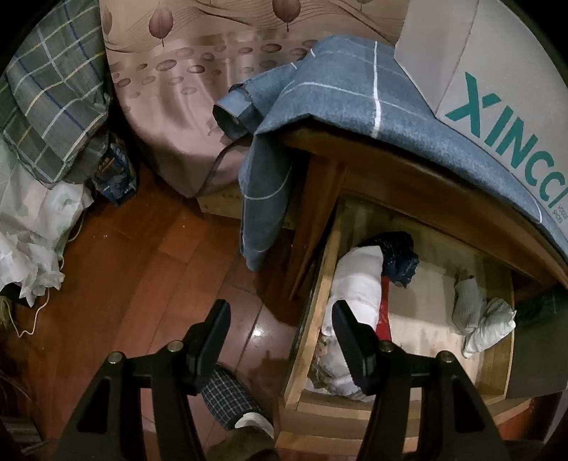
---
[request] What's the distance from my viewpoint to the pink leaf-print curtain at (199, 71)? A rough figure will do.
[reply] 13 inches
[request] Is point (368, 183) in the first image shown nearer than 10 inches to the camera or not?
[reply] yep
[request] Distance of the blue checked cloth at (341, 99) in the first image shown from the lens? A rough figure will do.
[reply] 3 inches
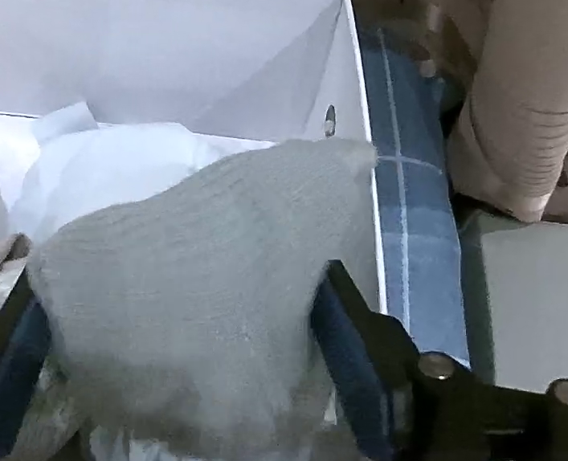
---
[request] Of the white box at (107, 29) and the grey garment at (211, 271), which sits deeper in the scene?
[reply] the white box
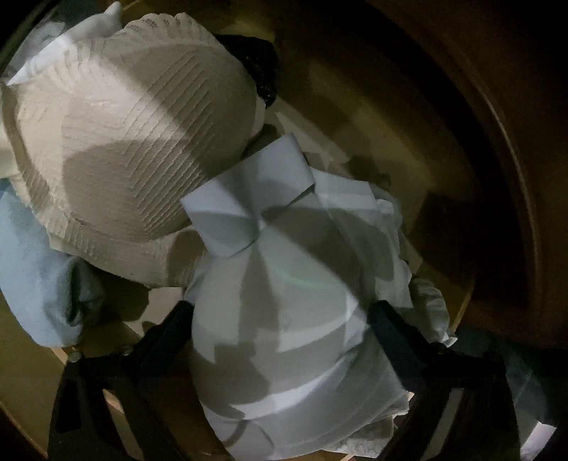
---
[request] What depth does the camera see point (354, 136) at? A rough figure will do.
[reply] 7 inches
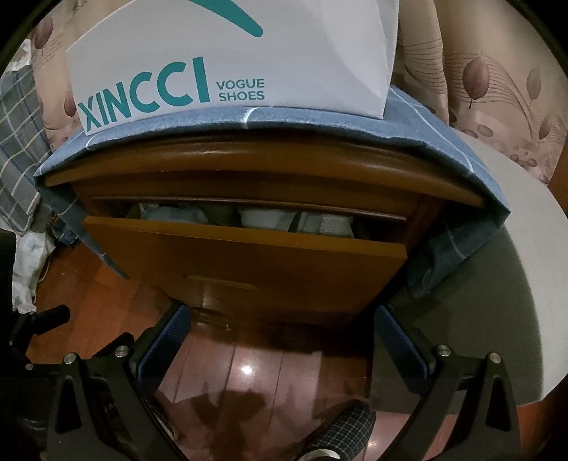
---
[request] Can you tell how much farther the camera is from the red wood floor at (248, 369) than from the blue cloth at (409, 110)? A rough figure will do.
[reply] 11 inches
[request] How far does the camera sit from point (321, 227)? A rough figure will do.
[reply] 10 inches
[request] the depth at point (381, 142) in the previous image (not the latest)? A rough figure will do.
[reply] 7 inches
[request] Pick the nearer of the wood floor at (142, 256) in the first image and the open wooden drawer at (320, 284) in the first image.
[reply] the open wooden drawer
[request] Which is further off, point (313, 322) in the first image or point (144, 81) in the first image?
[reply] point (144, 81) in the first image
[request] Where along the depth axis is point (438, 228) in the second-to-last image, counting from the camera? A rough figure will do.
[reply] 8 inches
